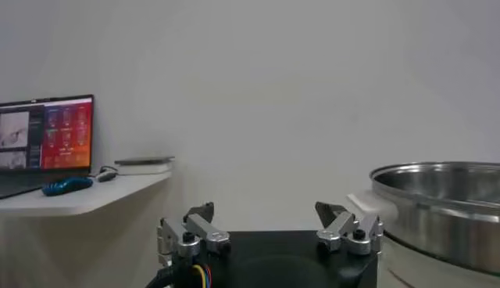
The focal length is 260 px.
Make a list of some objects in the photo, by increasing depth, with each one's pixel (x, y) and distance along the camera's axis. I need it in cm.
- stainless steel pot: [448, 211], 27.1 cm
- blue computer mouse: [70, 184], 51.8 cm
- small gray plastic object: [108, 175], 63.5 cm
- white box: [144, 169], 67.2 cm
- laptop: [44, 141], 75.0 cm

